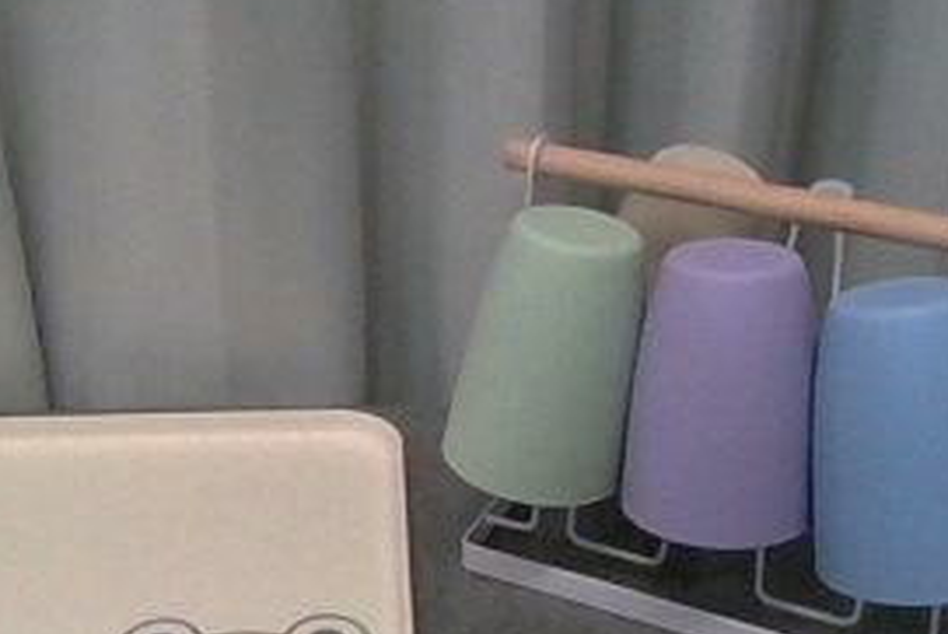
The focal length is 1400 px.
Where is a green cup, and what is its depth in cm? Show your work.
Pixel: (536, 415)
Edges: (522, 503), (581, 207)
Apparent span = √((581 − 522)² + (503 − 207)²) = 302 px
True span ≈ 12.4 cm
Depth = focal length × true span ÷ apparent span = 1400 × 12.4 ÷ 302 = 57.5 cm
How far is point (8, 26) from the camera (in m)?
0.669
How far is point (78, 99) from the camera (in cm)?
67.5
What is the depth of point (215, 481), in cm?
69.6
